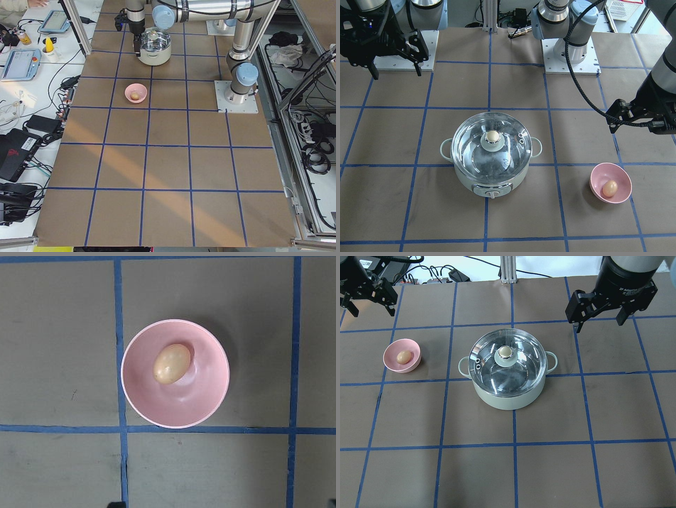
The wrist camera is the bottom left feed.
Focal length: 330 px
<question>Width of the egg @ 172,363 please. (Unit: millimetres) Leave out the unit.</question>
<answer>58</answer>
<question>Guess how far the egg @ 172,363 is from the lens. (Unit: millimetres) Leave out the unit.</question>
<answer>424</answer>
<question>Distance of the pink bowl @ 197,401 from the lens, in millimetres? Leave out the unit.</question>
<answer>443</answer>
